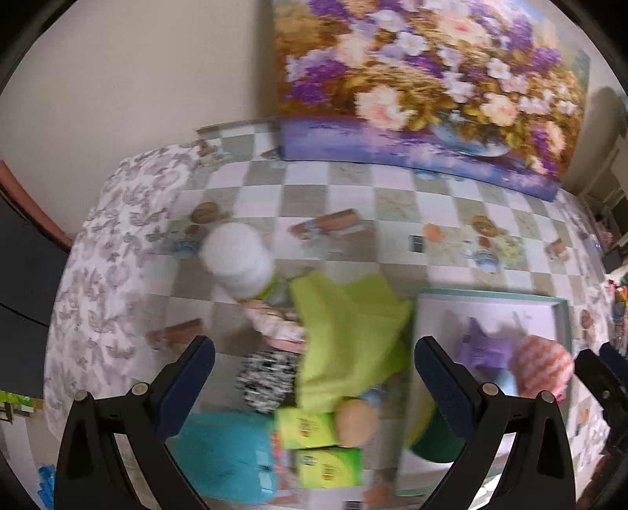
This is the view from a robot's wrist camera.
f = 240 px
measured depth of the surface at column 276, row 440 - 7 inches.
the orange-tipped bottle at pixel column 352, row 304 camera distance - No orange-tipped bottle visible.
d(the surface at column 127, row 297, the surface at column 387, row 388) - 15 inches.
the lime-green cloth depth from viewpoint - 9 inches.
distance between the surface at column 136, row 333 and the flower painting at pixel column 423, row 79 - 21 inches.
